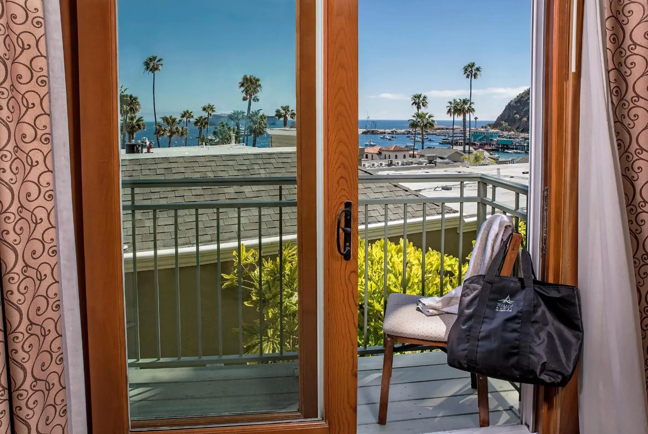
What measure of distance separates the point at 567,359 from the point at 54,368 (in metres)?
1.65

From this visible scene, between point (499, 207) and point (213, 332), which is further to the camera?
point (499, 207)

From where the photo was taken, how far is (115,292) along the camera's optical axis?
1589mm

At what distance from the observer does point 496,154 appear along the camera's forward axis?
343 centimetres

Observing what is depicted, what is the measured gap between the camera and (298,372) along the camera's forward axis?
5.75 ft

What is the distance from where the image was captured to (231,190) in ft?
5.43

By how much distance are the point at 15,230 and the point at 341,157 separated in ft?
3.22

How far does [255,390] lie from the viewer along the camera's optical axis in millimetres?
1752

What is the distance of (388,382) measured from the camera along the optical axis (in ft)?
7.27

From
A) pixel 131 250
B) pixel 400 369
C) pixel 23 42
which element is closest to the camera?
pixel 23 42

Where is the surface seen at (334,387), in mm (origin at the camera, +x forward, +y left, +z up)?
(1700, -38, -588)

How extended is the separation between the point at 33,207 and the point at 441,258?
7.67 ft

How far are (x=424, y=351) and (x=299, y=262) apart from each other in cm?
169

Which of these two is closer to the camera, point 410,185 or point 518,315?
point 518,315

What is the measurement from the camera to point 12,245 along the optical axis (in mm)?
1385

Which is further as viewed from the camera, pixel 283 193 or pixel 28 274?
pixel 283 193

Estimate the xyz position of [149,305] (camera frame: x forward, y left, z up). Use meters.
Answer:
(1.65, 0.59, -0.30)

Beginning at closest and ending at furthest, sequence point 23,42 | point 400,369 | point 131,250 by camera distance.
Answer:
1. point 23,42
2. point 131,250
3. point 400,369

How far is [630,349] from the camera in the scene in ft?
5.41

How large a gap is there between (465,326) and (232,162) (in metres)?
1.02

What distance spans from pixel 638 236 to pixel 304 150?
1191 mm

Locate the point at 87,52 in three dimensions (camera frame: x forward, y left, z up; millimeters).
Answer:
(1497, 720, 501)

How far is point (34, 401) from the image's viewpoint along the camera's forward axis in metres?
1.44
